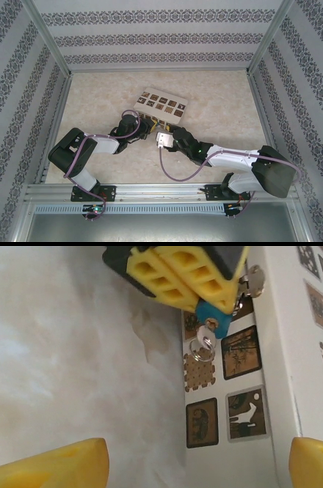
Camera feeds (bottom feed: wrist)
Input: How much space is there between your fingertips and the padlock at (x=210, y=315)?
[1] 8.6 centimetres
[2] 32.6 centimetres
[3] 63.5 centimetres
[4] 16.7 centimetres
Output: [1]
